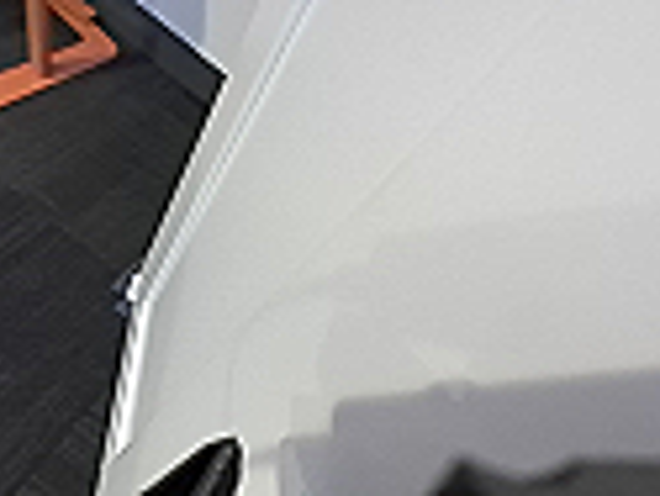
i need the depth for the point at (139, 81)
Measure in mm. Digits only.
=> 1047
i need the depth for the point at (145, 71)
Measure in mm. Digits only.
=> 1072
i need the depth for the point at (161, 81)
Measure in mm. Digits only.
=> 1082
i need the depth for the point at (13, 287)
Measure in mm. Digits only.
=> 695
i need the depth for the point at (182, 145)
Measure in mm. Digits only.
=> 1019
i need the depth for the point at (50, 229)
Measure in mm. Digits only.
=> 771
